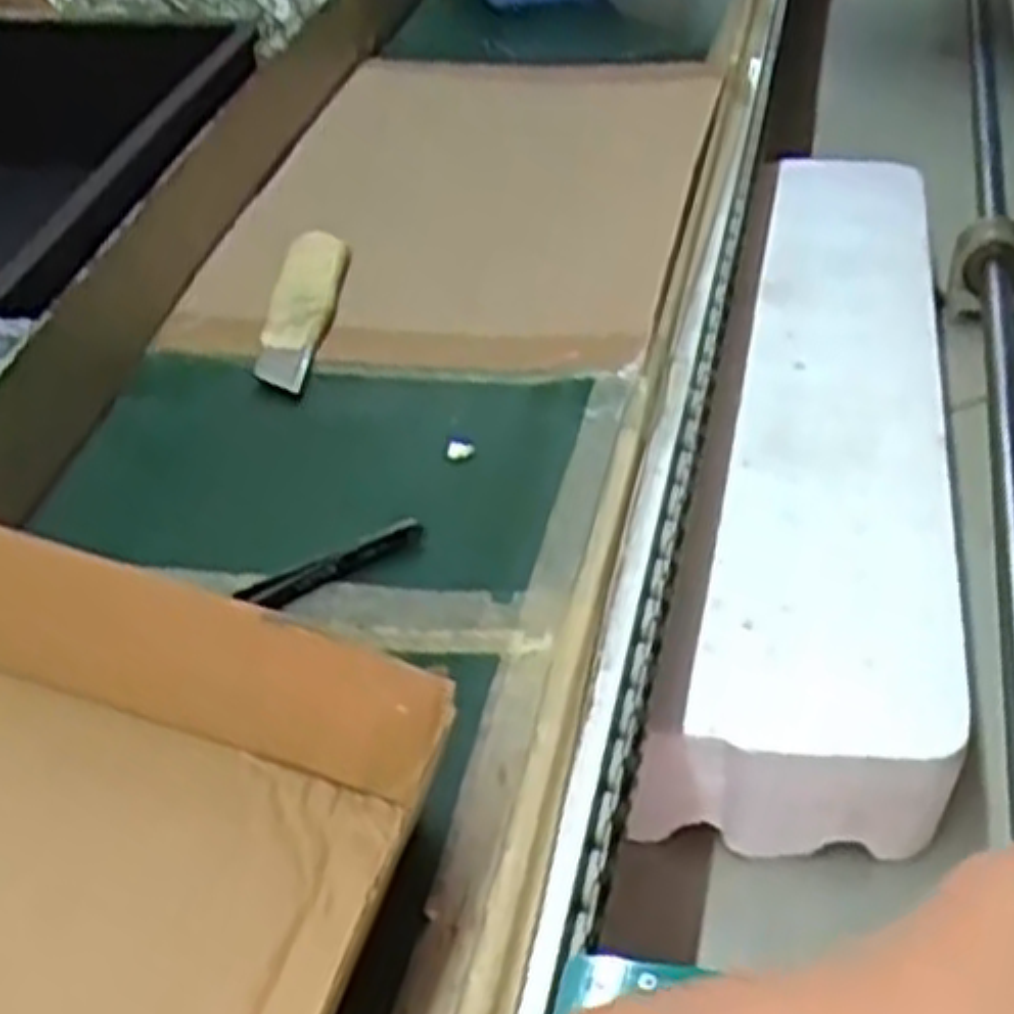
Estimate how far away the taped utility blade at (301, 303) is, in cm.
52.5
